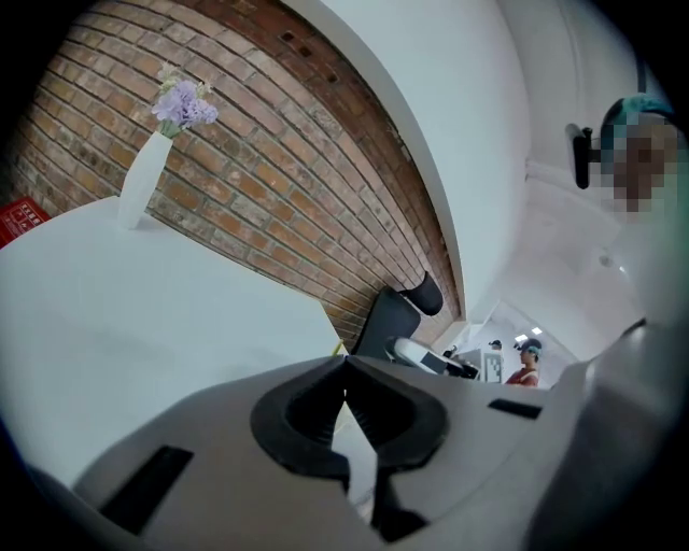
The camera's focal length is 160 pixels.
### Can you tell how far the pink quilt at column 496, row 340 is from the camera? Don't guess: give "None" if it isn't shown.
None

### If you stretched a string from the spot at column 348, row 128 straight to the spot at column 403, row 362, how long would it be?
Best guess: 63.1 centimetres.

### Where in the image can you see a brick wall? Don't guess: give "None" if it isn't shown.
column 281, row 193

